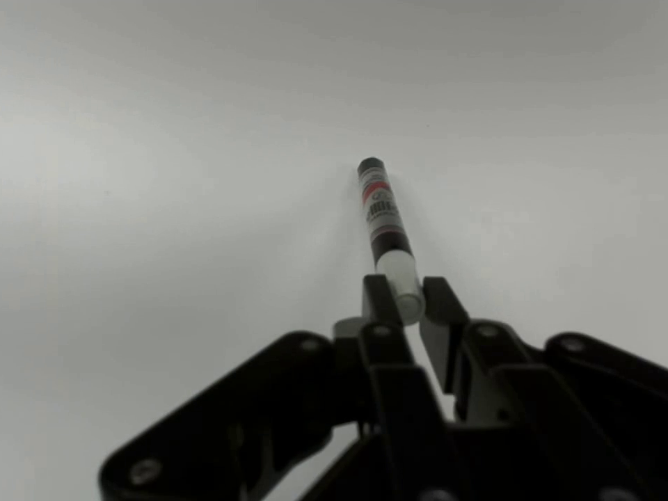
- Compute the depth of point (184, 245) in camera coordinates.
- Roughly 28.9 cm
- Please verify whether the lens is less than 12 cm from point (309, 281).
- No
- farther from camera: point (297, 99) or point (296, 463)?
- Point (297, 99)
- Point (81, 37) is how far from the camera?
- Roughly 31.6 cm
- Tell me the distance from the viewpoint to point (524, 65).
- Roughly 30.1 cm
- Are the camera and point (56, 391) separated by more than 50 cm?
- No
